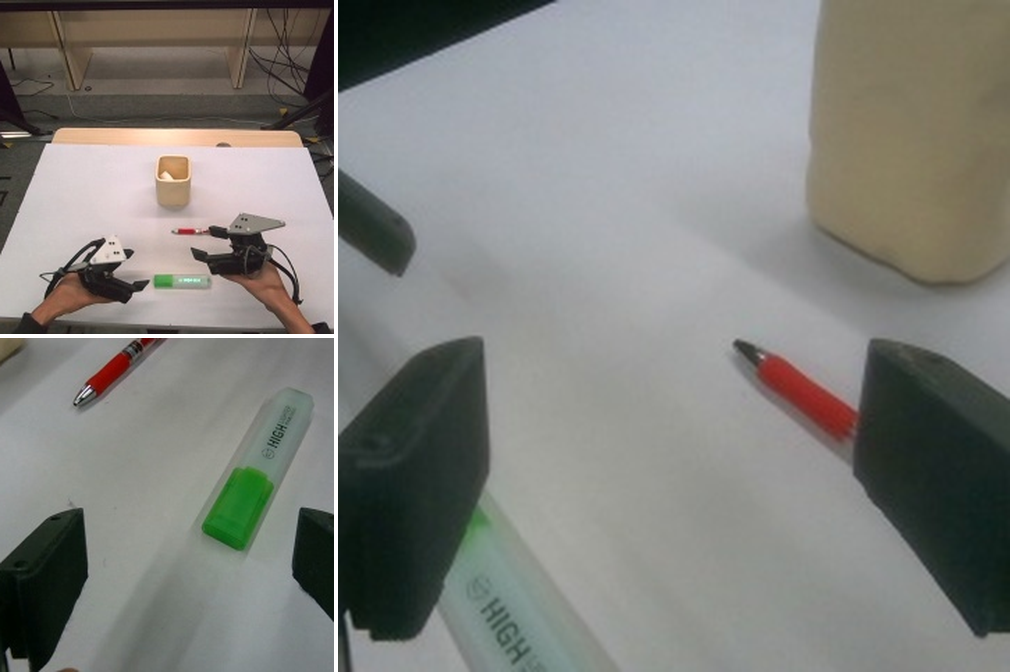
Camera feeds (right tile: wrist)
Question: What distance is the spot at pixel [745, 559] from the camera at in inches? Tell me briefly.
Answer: The spot at pixel [745, 559] sits about 7.3 in away.

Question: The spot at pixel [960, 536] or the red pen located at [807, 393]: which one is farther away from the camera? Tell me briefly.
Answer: The red pen located at [807, 393] is deeper.

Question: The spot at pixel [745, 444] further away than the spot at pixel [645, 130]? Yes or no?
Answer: No.

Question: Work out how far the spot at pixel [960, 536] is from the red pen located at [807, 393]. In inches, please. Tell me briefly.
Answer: Just about 5.2 in.

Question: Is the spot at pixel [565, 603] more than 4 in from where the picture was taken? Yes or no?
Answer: Yes.

